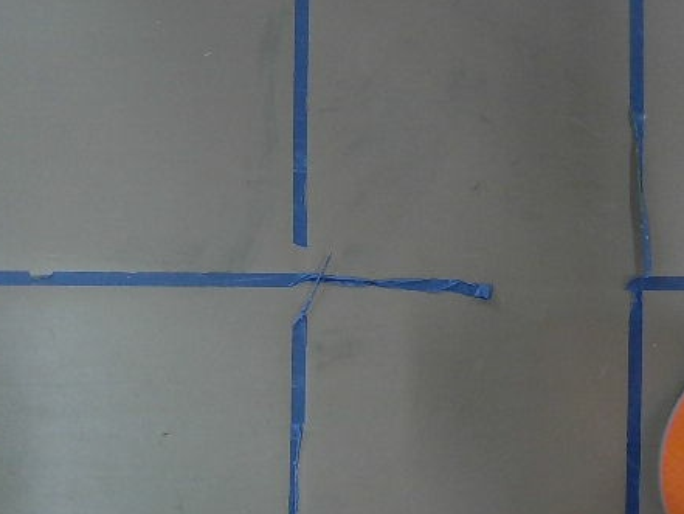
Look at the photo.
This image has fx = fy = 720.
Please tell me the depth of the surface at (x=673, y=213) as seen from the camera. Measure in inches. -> 20 in
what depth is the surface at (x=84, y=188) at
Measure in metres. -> 0.50 m
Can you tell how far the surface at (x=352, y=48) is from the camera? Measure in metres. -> 0.51 m
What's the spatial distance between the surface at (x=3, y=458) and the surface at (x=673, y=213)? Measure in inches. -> 20 in
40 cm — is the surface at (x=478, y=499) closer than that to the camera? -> no
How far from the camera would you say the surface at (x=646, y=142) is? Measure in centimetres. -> 52 cm
